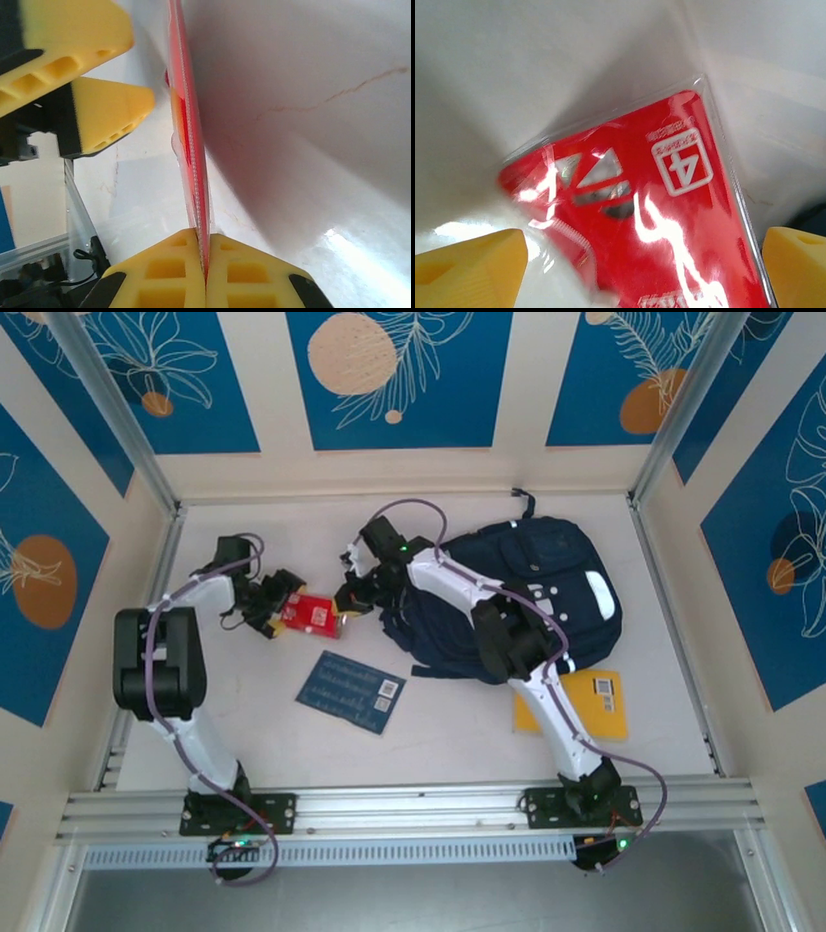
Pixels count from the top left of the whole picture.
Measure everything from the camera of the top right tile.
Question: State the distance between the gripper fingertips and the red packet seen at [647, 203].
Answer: 0.6 inches

